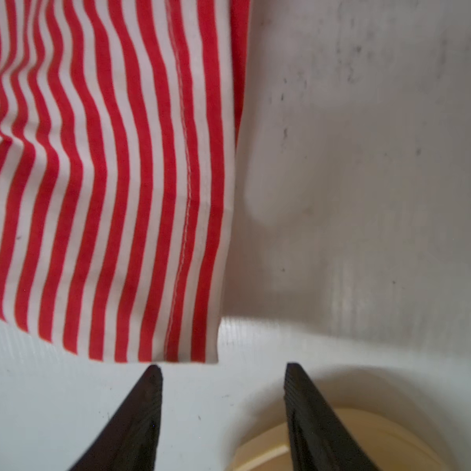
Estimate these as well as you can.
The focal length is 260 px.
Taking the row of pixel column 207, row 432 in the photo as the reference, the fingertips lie above it.
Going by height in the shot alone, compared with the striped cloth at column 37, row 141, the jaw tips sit lower.
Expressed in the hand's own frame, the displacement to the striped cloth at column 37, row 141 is 6.9 centimeters to the left, 7.1 centimeters up and 4.2 centimeters forward.
